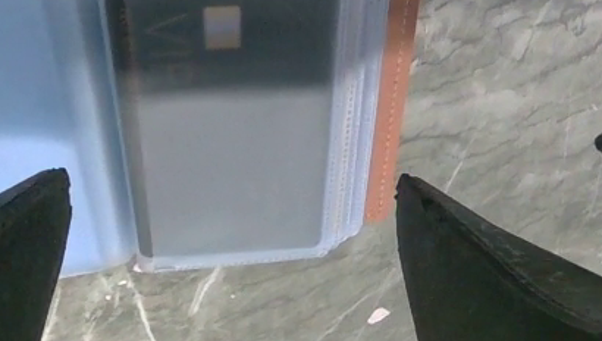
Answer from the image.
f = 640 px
Q: The surface at column 430, row 166 and the surface at column 369, row 119: distance? [centimeters] Roughly is fine. Write numbers in words.
A: Six centimetres
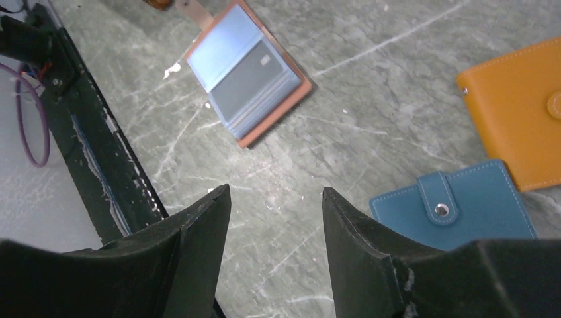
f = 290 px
Q: The surface at column 456, row 230 and the surface at column 534, row 87: distance? [centimeters] Roughly is fine. Write numbers in words.
A: Twelve centimetres
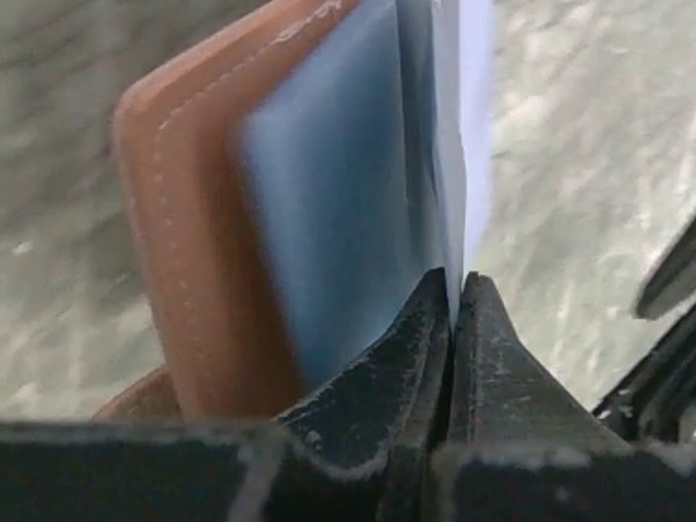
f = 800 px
Q: The surface at column 503, row 410 and the surface at column 663, row 401: distance? [centimeters] Roughly is fine. Write numbers in words.
A: Thirty-seven centimetres
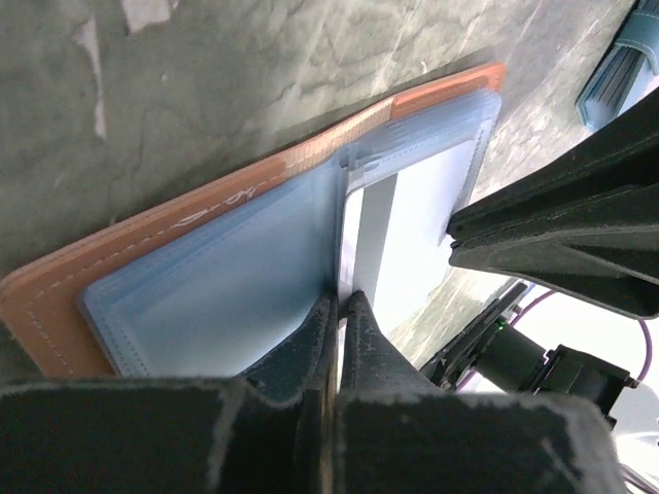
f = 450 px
Q: The surface at column 36, row 282 and the surface at column 547, row 49: distance? [centimeters] Roughly is fine. Write numbers in words.
A: Twenty-one centimetres
